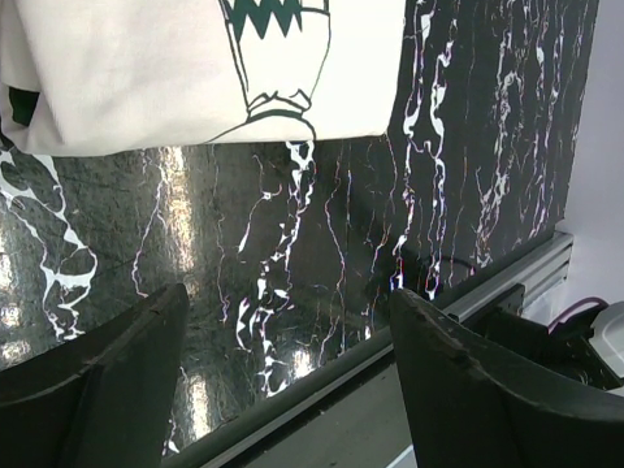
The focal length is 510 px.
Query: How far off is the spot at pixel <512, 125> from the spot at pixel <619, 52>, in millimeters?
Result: About 287mm
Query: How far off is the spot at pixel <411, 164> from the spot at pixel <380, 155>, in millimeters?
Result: About 48mm
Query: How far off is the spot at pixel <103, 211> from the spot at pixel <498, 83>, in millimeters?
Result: About 425mm
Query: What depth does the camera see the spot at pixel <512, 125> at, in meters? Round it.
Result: About 0.56m
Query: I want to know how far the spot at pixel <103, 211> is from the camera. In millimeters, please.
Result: About 239mm
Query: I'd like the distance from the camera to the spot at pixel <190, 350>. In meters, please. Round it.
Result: About 0.30m
